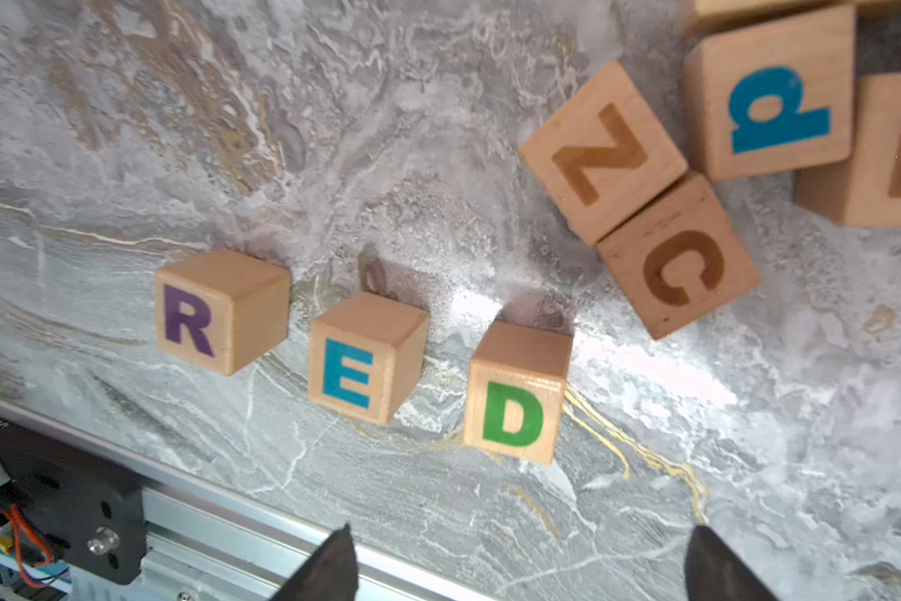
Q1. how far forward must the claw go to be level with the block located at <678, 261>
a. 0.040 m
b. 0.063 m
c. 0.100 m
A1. a

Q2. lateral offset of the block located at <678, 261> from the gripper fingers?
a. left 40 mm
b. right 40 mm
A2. b

